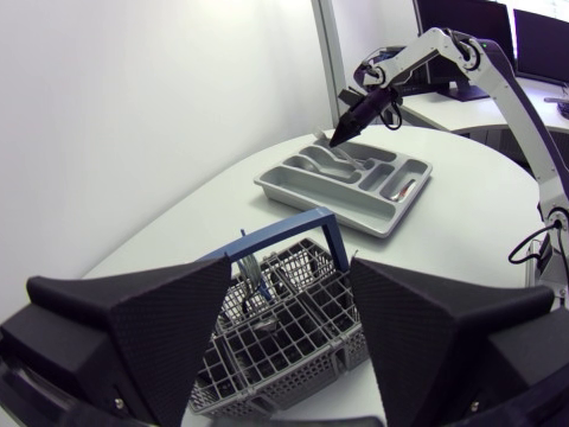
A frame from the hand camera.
**Which one is farther, camera-wise: the spot at column 248, row 169 or the spot at column 420, row 179? Tell me briefly.**
The spot at column 248, row 169 is farther.

**Which one is farther, camera-wise: the spot at column 438, row 215 or the spot at column 324, row 290? Tell me briefly.**
The spot at column 438, row 215 is farther.

**Which one is farther, camera-wise: the spot at column 317, row 311 or the spot at column 485, row 169? Tell me briefly.**
The spot at column 485, row 169 is farther.

